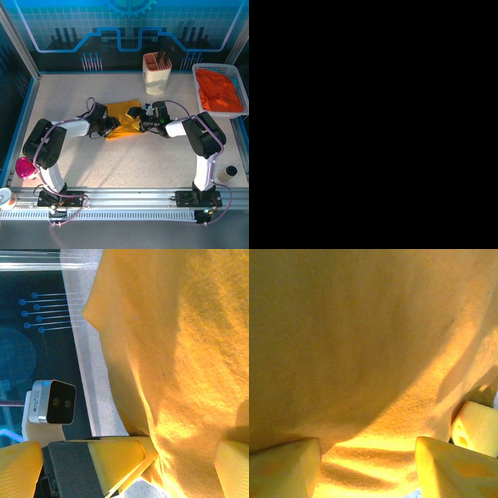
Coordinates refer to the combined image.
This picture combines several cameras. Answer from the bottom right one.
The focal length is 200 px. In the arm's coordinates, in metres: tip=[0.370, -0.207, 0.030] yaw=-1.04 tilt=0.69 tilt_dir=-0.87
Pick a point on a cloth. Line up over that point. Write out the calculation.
Cloth: at (363, 352)
Where the gripper would land: (354, 437)
Offset right in the picture ≈ 0.002 m
Offset up in the picture ≈ 0.044 m
Picture right, in the arm's axes = (cos(yaw), sin(yaw)) = (cos(-1.04), sin(-1.04)) = (0.506, -0.862)
Picture up, in the arm's axes = (-sin(yaw), cos(yaw)) = (0.862, 0.506)
Move = offset right × picture right + offset up × picture up = 0.002 × (0.506, -0.862) + 0.044 × (0.862, 0.506) = (0.039, 0.021) m
Target = tip + move = (0.370, -0.207) + (0.039, 0.021) = (0.409, -0.186) m
Length of the move = √(0.039² + 0.021²) = 0.044 m
Lined up before the move (within 0.02 m)? 0.044 ≥ 0.02, so no
